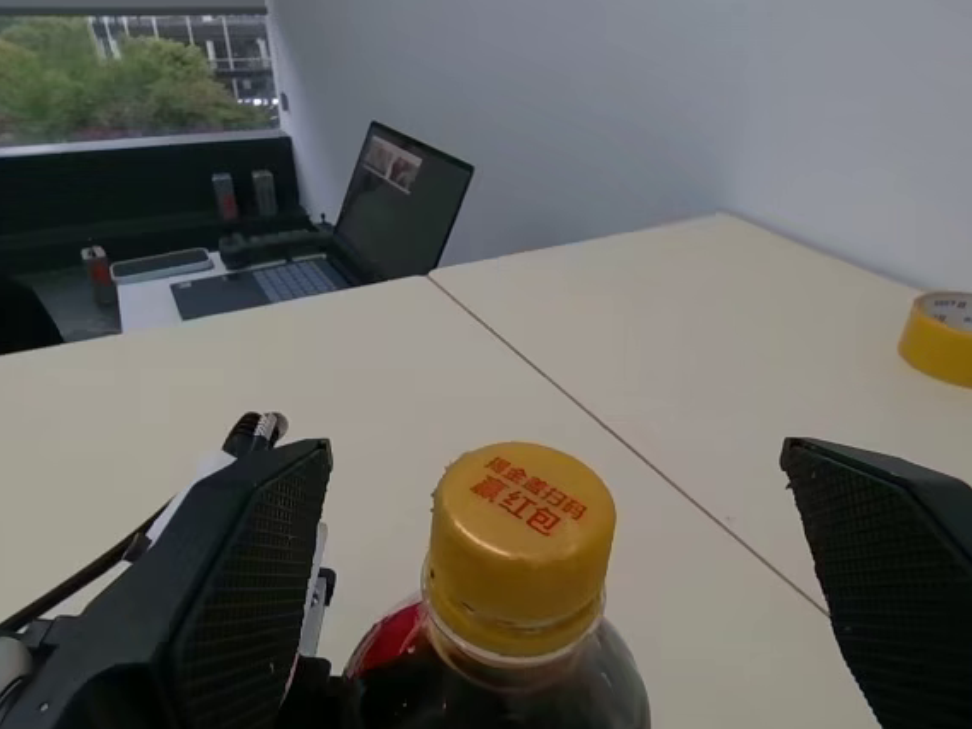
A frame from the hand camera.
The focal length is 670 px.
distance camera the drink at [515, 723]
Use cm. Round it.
It's 10cm away.
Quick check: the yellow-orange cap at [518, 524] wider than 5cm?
no
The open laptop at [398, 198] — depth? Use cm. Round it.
That's 97cm.
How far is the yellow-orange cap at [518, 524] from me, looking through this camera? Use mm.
I'd say 91mm.
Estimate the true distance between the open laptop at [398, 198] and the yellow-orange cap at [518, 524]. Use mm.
Estimated: 937mm.
